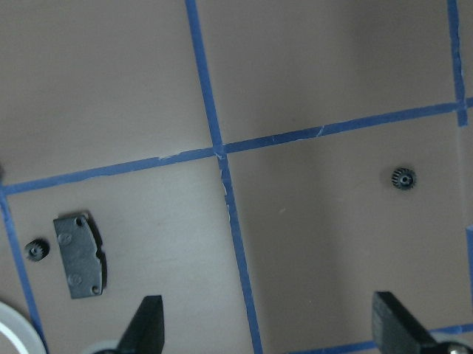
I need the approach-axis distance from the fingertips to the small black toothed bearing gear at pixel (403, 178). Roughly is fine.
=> It's 19 cm.
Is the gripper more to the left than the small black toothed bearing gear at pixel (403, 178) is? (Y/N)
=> Y
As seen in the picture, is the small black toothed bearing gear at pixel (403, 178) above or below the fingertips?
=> The small black toothed bearing gear at pixel (403, 178) appears above the fingertips in the picture.
